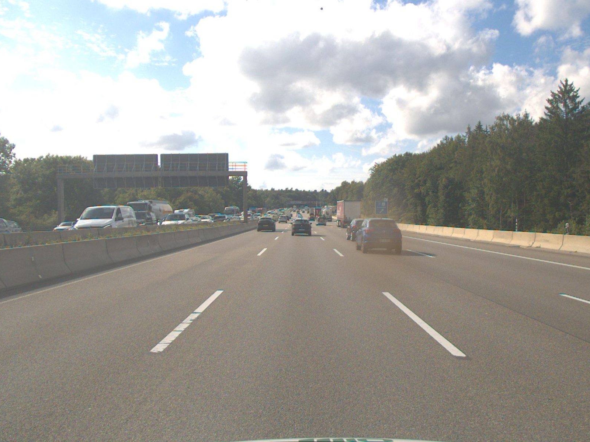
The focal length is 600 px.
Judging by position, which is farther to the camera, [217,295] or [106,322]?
[217,295]

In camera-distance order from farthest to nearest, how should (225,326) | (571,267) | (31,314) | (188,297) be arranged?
(571,267) > (188,297) > (31,314) > (225,326)

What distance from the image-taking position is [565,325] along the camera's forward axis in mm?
8610

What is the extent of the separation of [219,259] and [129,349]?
14980mm

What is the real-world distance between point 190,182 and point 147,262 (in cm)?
6075

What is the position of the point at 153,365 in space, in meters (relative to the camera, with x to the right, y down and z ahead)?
(-1.47, 1.43, 6.21)

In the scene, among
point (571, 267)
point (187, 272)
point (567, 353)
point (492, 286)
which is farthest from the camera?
point (571, 267)

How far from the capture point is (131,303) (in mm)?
10742

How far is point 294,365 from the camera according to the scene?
6.33 m

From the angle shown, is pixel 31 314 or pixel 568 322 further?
pixel 31 314

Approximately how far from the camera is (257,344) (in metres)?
7.35

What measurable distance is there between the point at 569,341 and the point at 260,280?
841cm

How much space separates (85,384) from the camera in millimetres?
5591

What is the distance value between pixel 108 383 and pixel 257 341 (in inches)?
89.4

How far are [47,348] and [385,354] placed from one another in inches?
153

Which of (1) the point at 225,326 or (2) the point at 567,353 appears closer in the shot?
(2) the point at 567,353

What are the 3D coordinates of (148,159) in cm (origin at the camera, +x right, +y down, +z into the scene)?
(-1957, -781, 7998)

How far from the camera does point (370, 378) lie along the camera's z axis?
5767mm

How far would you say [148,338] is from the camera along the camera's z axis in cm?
763

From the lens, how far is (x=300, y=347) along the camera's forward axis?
7175 millimetres

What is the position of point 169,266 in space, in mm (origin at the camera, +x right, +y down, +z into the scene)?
(-3933, 1347, 18766)

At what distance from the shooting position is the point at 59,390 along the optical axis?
540cm

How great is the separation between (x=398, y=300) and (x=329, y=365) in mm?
5160
